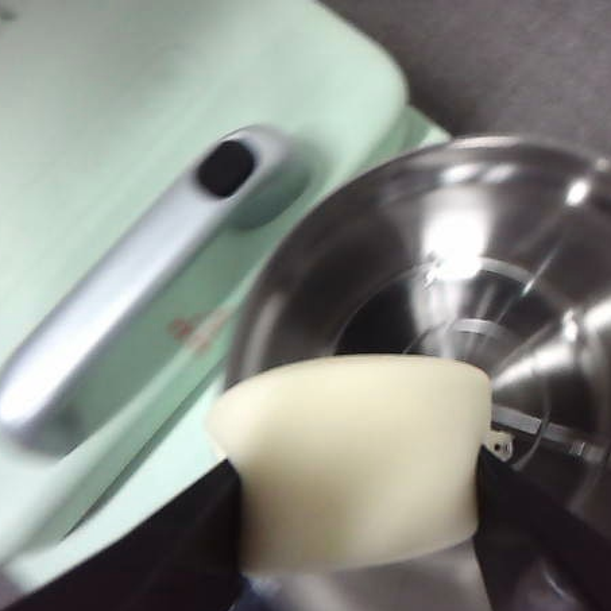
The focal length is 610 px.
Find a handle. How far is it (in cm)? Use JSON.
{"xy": [252, 174], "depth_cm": 20.2}
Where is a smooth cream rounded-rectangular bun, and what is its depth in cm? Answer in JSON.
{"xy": [351, 451], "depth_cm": 10.6}
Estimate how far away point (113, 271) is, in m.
0.196
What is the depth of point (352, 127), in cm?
24.2
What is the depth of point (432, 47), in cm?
34.8
